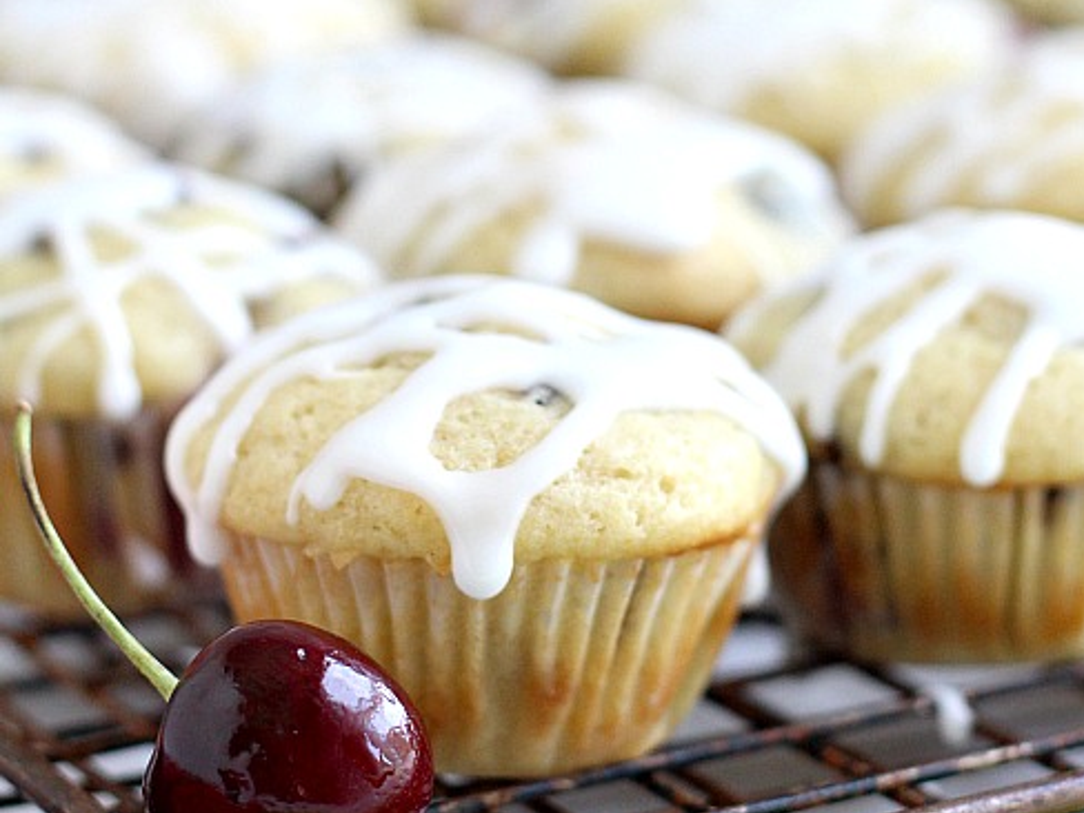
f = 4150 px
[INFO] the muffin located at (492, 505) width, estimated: 62 mm.
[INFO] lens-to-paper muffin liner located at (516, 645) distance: 436 mm.
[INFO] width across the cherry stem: 2 mm.
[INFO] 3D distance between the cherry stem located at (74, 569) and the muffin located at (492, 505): 50 mm.
